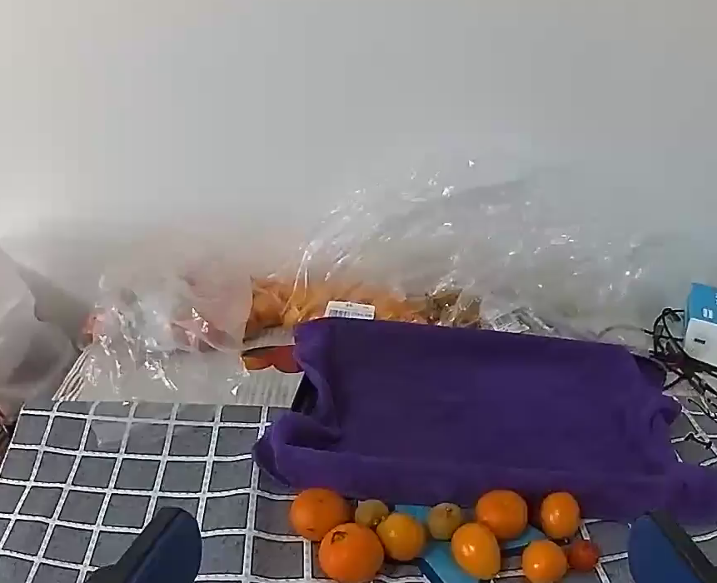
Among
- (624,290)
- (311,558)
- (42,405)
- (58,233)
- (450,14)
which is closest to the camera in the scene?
(311,558)

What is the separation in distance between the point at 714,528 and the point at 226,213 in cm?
62.8

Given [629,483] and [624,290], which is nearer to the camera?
[629,483]

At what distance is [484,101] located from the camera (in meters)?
0.578

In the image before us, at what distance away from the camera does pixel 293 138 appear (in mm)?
599

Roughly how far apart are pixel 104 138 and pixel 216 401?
38.7 centimetres

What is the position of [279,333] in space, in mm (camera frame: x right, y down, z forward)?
(-92, 47, 590)

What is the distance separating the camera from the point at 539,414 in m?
0.452

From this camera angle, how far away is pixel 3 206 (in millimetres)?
618

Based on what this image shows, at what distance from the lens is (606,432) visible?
42.5 centimetres

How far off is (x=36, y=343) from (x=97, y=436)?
0.275m

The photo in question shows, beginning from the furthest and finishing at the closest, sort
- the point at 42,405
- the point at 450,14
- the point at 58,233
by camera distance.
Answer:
the point at 58,233 → the point at 450,14 → the point at 42,405

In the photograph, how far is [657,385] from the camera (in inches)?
19.10

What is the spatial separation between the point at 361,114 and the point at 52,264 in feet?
1.574

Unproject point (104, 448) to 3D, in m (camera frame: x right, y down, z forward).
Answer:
(-0.230, 0.130, 0.403)

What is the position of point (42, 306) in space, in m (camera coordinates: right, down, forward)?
(-0.484, 0.006, 0.678)

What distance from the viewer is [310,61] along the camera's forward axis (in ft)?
1.842

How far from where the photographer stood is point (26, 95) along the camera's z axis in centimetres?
55.9

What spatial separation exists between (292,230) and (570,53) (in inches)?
16.28

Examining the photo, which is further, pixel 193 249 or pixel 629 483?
pixel 193 249

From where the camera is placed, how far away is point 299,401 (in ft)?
1.412

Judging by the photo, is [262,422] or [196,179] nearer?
[262,422]

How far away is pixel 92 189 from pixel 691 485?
74.6 centimetres
